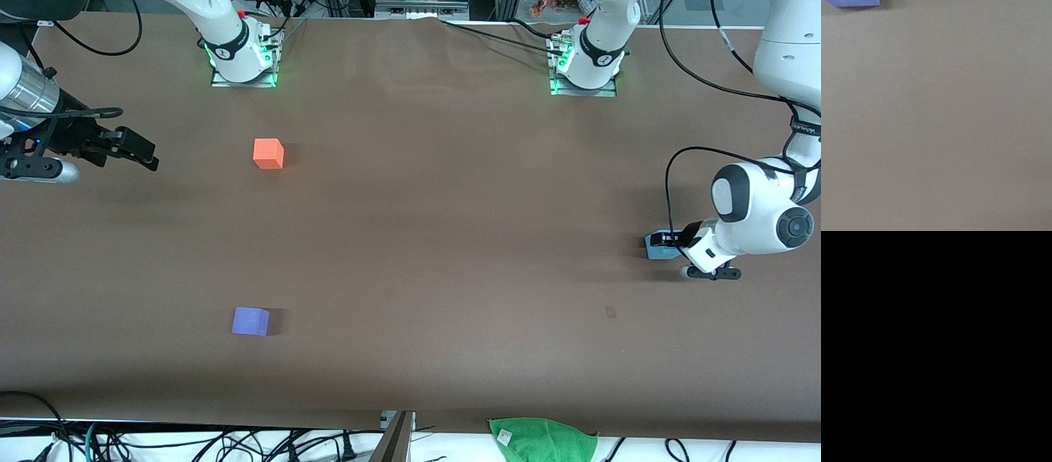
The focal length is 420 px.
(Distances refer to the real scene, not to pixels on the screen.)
the point at 980,48 / the point at 1006,14 distance: 5.3 cm
direct distance the point at 960,159–the point at 916,106: 9.3 cm
est. distance the point at 988,145 to the point at 843,190: 21.0 cm
the point at 916,106 camera range: 56.4 cm
depth at the point at 988,145: 56.8 cm
